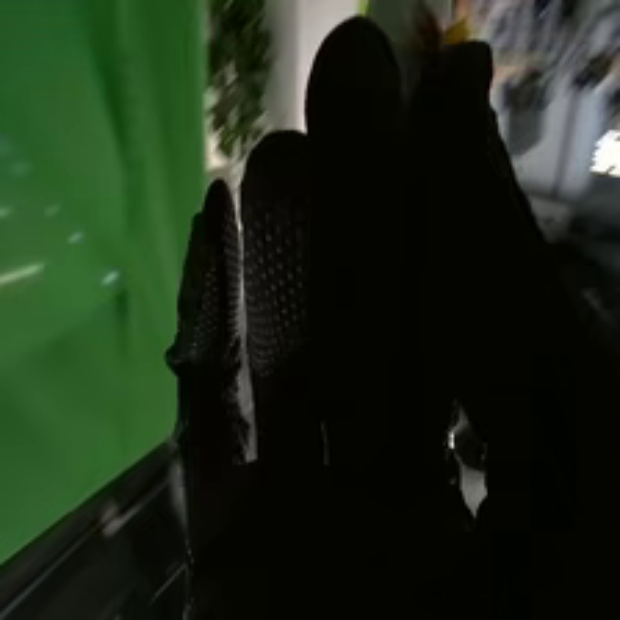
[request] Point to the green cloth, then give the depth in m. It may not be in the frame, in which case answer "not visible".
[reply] 84,347, 1.110 meters
